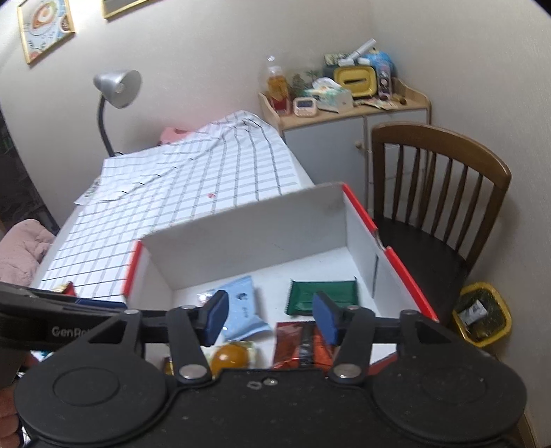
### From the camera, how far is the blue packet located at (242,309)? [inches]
Roughly 11.8 inches

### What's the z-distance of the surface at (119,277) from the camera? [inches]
Roughly 16.7 inches

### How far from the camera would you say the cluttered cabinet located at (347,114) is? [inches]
Roughly 31.3 inches

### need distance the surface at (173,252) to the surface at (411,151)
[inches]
Roughly 31.2 inches

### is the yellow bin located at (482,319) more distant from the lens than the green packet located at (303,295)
Yes

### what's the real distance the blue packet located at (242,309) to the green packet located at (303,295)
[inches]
Roughly 3.0 inches

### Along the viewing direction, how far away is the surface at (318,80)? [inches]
Roughly 33.3 inches

